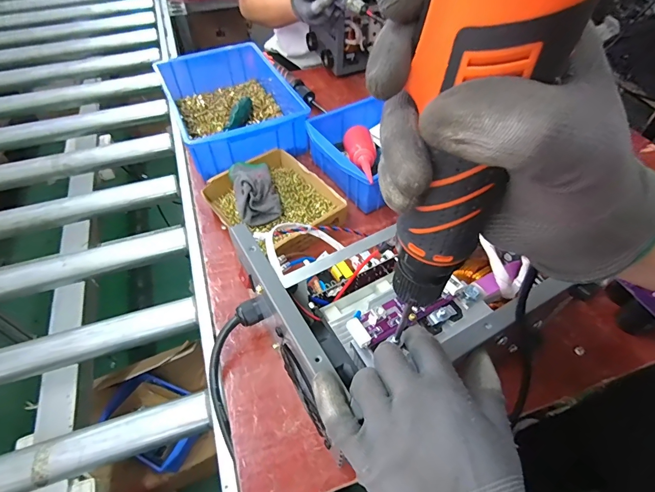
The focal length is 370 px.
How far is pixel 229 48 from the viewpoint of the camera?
757 mm

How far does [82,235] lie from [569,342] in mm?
1027

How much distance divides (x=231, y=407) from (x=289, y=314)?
168mm

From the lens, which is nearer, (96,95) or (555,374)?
(555,374)

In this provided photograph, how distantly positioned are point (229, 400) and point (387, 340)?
201 millimetres

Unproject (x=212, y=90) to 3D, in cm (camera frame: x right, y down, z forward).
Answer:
(-24.7, -33.2, 80.0)

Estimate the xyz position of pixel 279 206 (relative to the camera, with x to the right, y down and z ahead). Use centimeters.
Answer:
(-6.9, -5.7, 54.1)

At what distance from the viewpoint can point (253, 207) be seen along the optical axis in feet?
1.715

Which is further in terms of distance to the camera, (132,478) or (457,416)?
(132,478)

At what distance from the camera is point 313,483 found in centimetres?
35.0

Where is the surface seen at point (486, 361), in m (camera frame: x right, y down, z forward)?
(0.117, 0.085, 0.276)

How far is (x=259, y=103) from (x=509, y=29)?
0.698 meters

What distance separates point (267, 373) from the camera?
0.416 meters

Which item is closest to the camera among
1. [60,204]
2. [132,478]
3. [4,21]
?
[60,204]

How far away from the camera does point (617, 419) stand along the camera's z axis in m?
0.647

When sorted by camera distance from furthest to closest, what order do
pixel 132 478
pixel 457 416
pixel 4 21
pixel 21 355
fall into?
pixel 4 21, pixel 132 478, pixel 21 355, pixel 457 416

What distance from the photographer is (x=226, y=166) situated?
61.2 centimetres

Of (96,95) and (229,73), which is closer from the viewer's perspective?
(229,73)

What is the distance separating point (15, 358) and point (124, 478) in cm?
64.5

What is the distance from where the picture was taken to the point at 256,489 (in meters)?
0.350

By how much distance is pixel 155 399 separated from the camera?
3.361ft

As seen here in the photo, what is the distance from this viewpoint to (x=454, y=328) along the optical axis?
323 millimetres

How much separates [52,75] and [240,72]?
0.677 m
